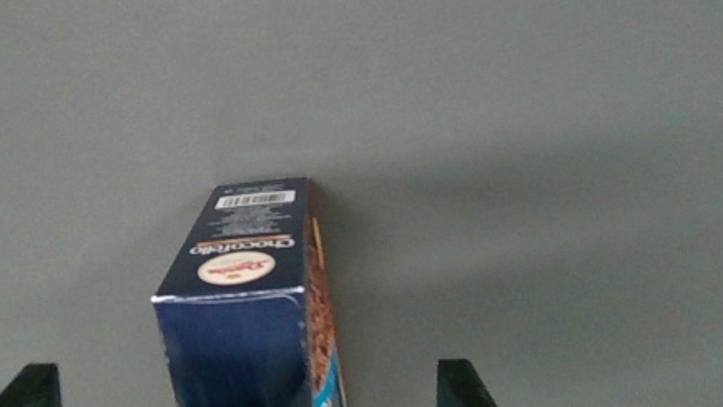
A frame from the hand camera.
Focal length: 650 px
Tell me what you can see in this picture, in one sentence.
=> A dark blue printed box with a barcode and an oval logo sits on a plain grey surface, with two dark gripper fingers at the bottom edge.
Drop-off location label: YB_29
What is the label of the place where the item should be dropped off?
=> YB_29
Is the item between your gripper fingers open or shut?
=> It looks shut.
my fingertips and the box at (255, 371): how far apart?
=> Approximately 0.028 metres.
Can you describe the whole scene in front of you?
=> The view shows a plain grey surface with soft shadows across its right side. A dark blue ChocoRollo package stands left of centre, with a barcode, a cream oval logo and a brown food picture on its side. The dark tips of your gripper's two fingers are visible along the bottom edge.
